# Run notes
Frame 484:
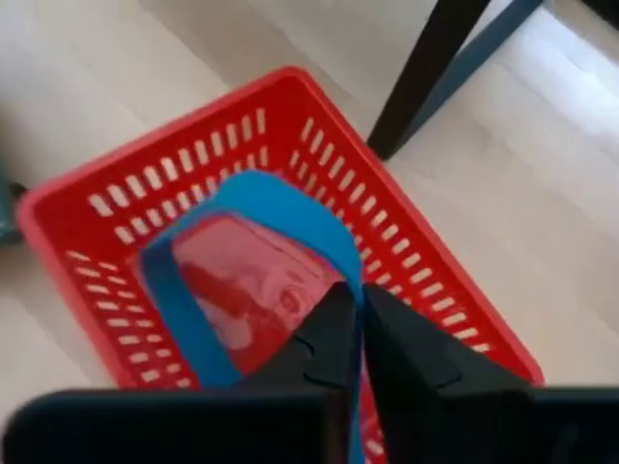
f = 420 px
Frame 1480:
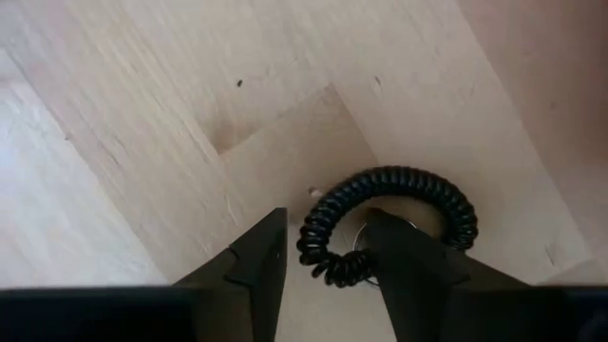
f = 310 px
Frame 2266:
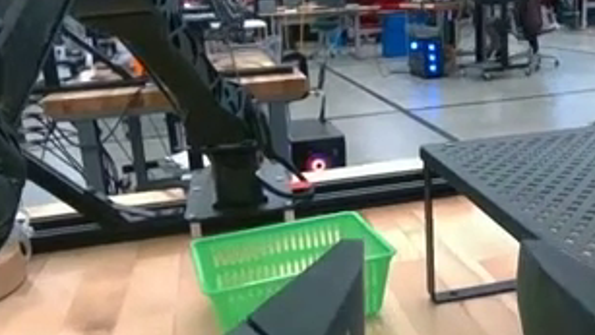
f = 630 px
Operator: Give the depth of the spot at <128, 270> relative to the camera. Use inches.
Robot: Maybe 26.3 inches.
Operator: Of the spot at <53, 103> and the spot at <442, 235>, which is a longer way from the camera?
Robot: The spot at <53, 103> is the farther one.
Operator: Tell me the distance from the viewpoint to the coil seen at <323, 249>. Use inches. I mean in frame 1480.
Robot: Around 4.1 inches.
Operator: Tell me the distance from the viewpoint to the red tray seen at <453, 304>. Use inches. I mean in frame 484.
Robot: Depth: 6.3 inches.
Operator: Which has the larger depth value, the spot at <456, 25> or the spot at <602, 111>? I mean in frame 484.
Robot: The spot at <602, 111> is deeper.
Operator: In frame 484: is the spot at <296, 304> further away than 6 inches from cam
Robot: Yes
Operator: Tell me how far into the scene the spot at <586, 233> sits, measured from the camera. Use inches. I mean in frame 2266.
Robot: I'd say 11.8 inches.
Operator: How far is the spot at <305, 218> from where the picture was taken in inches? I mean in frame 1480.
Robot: The camera is 4.2 inches from the spot at <305, 218>.
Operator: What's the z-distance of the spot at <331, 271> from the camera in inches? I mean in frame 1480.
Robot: About 4.1 inches from the camera.
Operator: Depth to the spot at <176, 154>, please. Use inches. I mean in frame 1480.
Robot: Somewhere near 4.4 inches.
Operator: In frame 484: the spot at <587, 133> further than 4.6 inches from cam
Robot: Yes
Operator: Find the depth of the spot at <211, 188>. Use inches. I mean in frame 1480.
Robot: Somewhere near 4.4 inches.
